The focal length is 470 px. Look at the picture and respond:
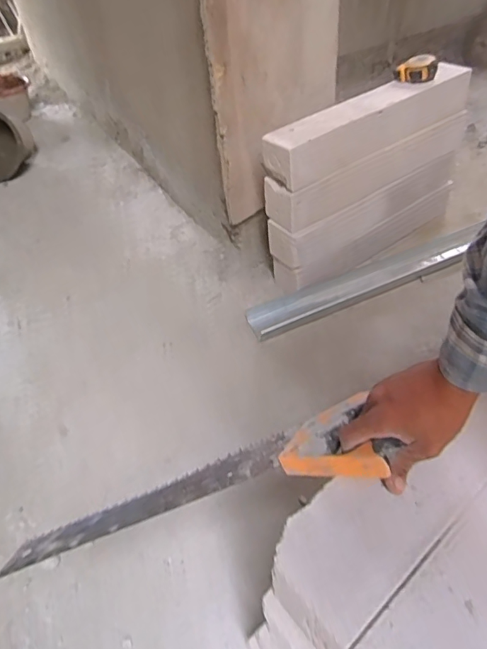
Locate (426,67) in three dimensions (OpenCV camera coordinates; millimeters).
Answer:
(435, -611, 1051)

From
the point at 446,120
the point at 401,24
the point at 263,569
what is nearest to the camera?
the point at 263,569

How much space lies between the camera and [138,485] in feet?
2.918

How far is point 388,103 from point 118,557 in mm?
1049

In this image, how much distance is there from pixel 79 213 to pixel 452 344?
4.760ft

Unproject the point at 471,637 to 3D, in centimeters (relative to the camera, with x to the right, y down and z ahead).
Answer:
(16.7, 22.8, 35.4)

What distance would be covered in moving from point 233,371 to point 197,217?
22.55 inches

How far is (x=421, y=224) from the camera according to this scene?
1.354m

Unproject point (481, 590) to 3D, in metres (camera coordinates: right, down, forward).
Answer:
(0.186, 0.206, 0.375)

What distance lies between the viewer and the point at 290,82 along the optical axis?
102.8 centimetres

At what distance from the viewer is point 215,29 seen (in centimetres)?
85.5

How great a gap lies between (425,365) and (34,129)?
7.117 feet

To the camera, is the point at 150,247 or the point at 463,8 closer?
the point at 150,247

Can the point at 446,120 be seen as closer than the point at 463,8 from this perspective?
Yes

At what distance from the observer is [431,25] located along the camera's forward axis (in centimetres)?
207.8

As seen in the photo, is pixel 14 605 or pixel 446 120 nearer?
pixel 14 605

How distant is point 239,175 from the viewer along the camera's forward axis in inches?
42.87

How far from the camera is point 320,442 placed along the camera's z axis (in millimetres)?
472

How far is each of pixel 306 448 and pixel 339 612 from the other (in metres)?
0.140

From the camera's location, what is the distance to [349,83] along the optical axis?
199.1cm

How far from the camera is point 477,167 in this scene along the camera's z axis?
1531mm

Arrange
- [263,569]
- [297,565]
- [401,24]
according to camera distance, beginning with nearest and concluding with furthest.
[297,565], [263,569], [401,24]

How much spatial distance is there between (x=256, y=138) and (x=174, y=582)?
2.944 feet
